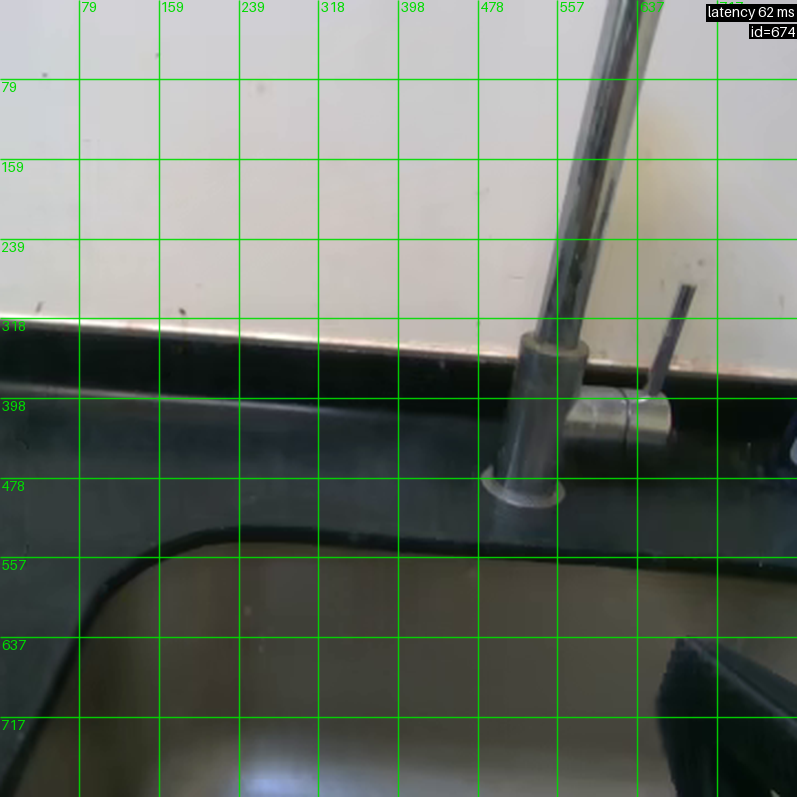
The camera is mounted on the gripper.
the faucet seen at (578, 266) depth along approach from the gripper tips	30cm
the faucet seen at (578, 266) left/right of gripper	Right
